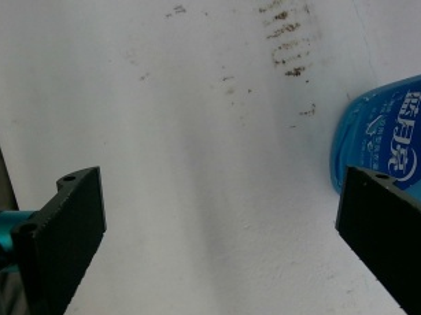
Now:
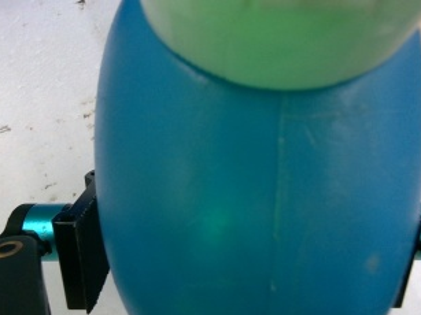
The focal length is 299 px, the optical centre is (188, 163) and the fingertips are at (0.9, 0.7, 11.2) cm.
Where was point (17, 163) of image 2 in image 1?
[195, 50]
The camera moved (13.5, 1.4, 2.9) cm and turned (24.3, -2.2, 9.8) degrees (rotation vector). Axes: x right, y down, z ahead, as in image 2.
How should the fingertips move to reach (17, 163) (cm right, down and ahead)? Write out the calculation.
Match in image 1: (195, 50)
Lens distortion: small
Without the rotation = (195, 50) rotated by (-24.3, 2.2, -9.8) degrees = (198, 181)
Disparity in x = 198 - 17 = 181 px
Pixels from centre = 198 - 188 = 10 px
Depth = (focal length × move right - pixels from centre × move ahead) / disparity = (299 × 13.5 - 10 × 2.9) / 181 = (4036.5 - 29) / 181 = 4007.5 / 181 = 22.1 cm
Right of the camera = (x - centre x) × depth / focal length = (17 - 188) × 22.1 / 299 = -12.6 cm
Down from the camera = (y - centre y) × depth / focal length = (163 - 163) × 22.1 / 299 = 0.0 cm
From the fingertips = (right, down, depth) - fingertips = (-12.6, 0.0, 22.1) - (0.9, 0.7, 11.2) = (-13.5, -0.7, 10.9) cm
Between the fingers? no
